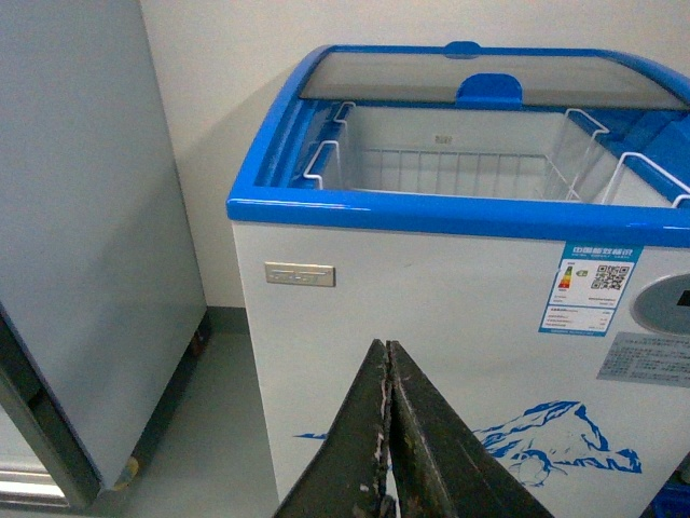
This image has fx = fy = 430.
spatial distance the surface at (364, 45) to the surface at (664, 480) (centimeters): 82.7
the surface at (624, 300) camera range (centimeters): 39.5
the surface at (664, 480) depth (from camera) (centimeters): 53.9
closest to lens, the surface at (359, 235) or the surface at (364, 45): surface at (359, 235)
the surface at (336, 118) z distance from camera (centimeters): 70.4
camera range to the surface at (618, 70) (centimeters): 63.6
